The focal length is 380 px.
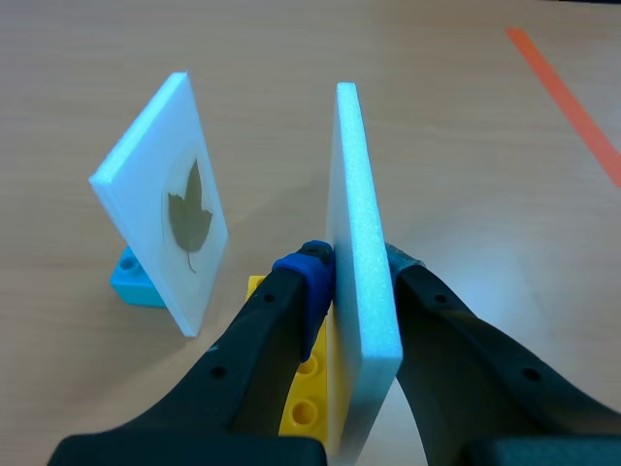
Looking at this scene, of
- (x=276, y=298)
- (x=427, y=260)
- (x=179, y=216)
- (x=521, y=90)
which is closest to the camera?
(x=276, y=298)

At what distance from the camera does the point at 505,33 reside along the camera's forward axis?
40.2cm

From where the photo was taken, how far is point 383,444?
0.149 meters

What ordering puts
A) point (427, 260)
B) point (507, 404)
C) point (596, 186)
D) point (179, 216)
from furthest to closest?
point (596, 186), point (427, 260), point (179, 216), point (507, 404)

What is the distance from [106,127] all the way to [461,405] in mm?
277

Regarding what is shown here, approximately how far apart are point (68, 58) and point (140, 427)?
14.28 inches

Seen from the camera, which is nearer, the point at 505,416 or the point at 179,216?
the point at 505,416

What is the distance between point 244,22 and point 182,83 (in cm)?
29.5

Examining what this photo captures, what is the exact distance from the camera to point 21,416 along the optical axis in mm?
148

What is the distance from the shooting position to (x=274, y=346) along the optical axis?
0.270 feet

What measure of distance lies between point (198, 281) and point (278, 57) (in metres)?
0.248

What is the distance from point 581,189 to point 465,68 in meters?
0.161

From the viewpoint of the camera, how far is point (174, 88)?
4.96 inches

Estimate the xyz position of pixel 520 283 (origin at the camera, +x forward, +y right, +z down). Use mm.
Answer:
(201, 110, 23)

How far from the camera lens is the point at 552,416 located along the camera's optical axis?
0.056 m

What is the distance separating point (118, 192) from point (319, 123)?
20.2cm

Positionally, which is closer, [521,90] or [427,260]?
[427,260]

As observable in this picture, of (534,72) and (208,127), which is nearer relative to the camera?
(208,127)

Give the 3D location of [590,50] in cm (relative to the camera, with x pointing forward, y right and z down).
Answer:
(38.8, 28.5, -19.6)

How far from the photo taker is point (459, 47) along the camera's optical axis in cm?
37.5

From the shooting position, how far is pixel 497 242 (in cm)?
21.8

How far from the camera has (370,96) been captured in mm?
306

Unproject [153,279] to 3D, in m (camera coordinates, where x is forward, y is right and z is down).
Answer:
(0.129, -0.054, 0.013)
